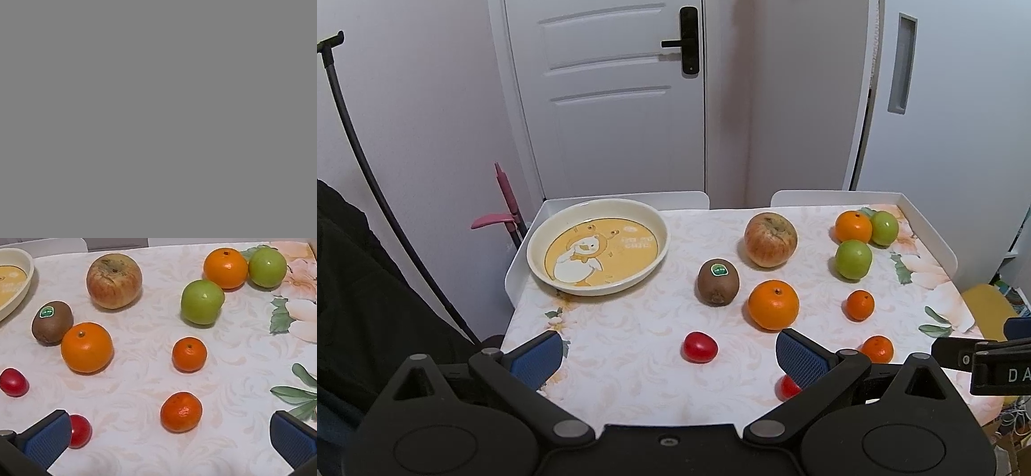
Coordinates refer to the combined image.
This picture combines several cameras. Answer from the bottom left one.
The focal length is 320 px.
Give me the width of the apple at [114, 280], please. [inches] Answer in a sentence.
A grasp on the apple at [114, 280] requires a jaw opening of about 2.8 in.
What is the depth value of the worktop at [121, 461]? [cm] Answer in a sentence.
The distance from the camera to the worktop at [121, 461] is 28.5 cm.
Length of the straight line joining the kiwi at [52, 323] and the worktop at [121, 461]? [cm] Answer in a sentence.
Between the kiwi at [52, 323] and the worktop at [121, 461], the distance is 18.5 cm.
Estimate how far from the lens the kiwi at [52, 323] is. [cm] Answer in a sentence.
The kiwi at [52, 323] is at a depth of 37.0 cm.
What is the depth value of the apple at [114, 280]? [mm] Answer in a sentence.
The camera sees the apple at [114, 280] at a depth of 382 mm.
